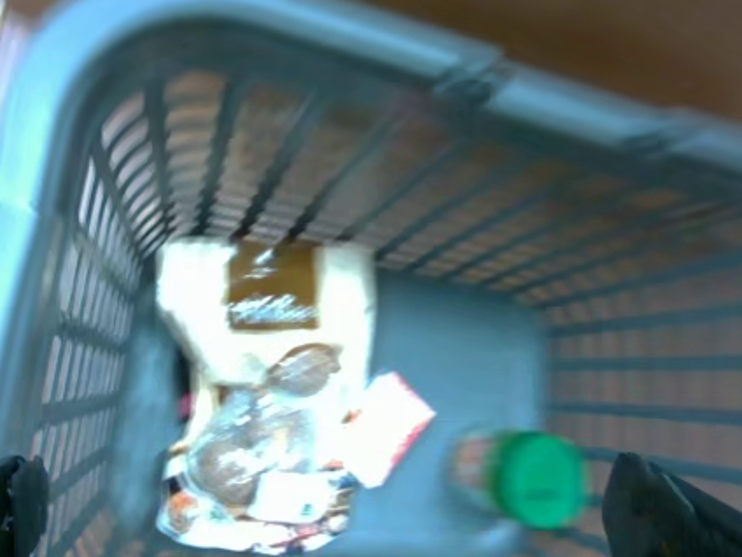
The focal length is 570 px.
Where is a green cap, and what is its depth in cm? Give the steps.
Position in the image: (538, 486)
Edge pixels: (490, 480), (585, 480)
Size in pixels = 585 - 490 = 95 px
True size ≈ 7.2 cm
Depth = focal length × true size / size in pixels = 570 × 7.2 / 95 = 43.2 cm
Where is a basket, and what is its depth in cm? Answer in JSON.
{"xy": [623, 244], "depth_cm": 36.6}
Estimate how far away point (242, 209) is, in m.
0.373
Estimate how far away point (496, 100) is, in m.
0.246
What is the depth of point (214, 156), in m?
0.306
